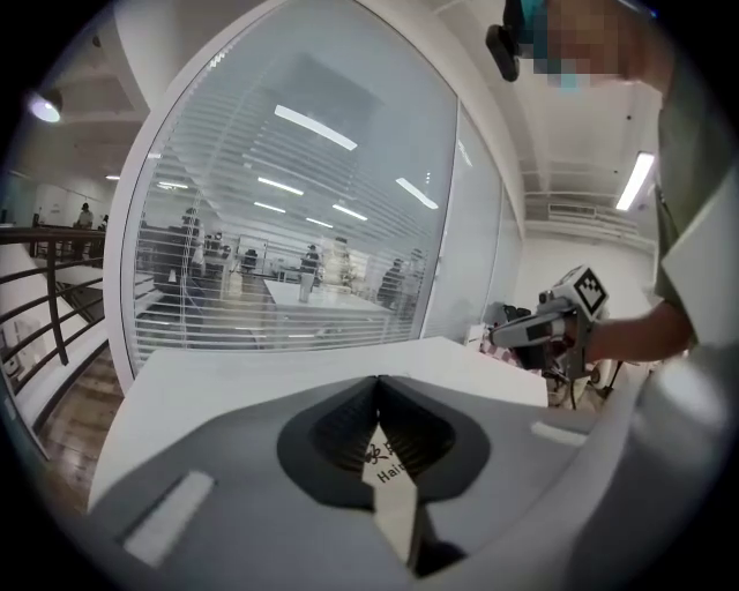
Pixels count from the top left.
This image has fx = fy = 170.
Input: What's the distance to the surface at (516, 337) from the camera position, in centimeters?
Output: 19.3 centimeters
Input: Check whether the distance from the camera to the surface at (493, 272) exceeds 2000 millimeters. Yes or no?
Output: no
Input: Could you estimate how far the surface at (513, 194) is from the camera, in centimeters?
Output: 173.2 centimeters
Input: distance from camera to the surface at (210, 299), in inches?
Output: 12.8 inches
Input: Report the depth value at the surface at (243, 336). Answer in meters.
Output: 0.381 meters
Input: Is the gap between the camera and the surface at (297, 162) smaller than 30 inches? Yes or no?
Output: yes
